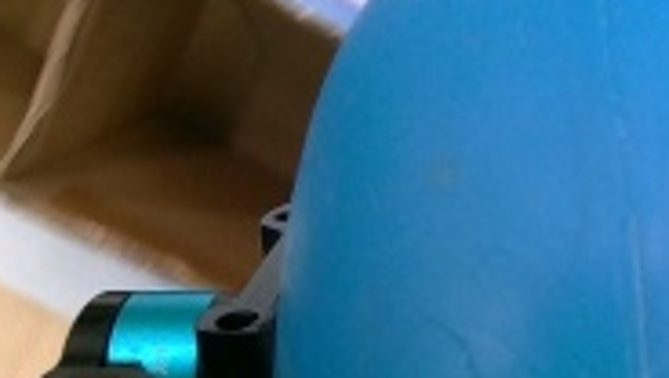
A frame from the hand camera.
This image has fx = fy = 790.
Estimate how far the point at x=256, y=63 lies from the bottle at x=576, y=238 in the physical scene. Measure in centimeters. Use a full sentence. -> Going straight from the bottle at x=576, y=238 to the point at x=256, y=63 covers 35.4 centimeters.
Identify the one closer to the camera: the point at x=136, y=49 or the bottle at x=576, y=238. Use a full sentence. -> Between the point at x=136, y=49 and the bottle at x=576, y=238, the one more in the foreground is the bottle at x=576, y=238.
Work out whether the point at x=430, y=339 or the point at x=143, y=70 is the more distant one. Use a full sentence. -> Of the point at x=430, y=339 and the point at x=143, y=70, the one with the larger depth is the point at x=143, y=70.
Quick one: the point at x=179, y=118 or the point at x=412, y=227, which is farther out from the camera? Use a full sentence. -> Comparing the point at x=179, y=118 and the point at x=412, y=227, the more distant object is the point at x=179, y=118.
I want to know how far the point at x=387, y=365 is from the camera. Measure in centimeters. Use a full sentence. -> Seen from the camera, the point at x=387, y=365 lies at a depth of 6.8 centimeters.
